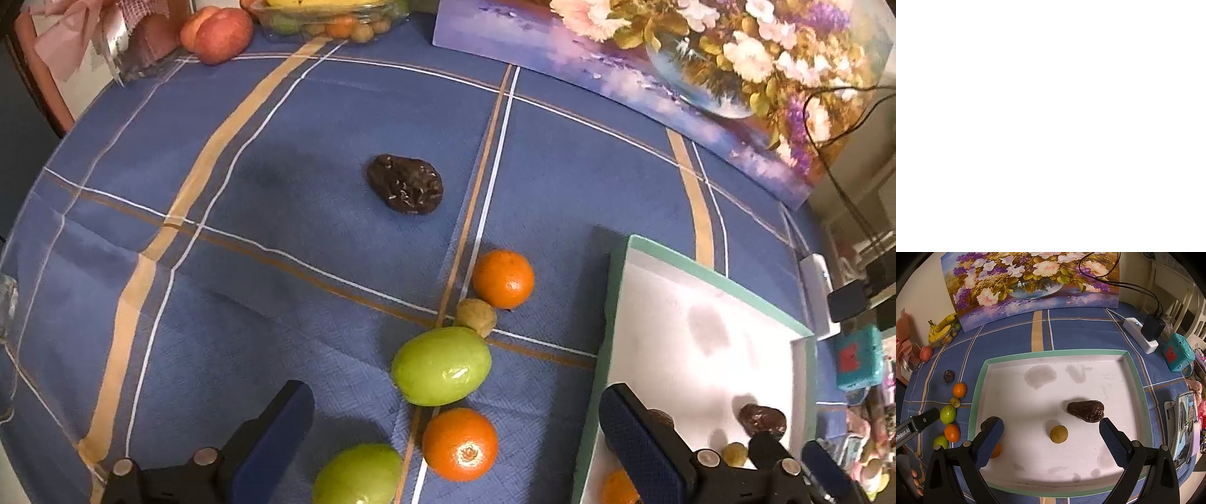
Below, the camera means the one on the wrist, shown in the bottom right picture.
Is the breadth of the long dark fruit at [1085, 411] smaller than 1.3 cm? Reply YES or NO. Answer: NO
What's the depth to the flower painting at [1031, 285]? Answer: 25.8 cm
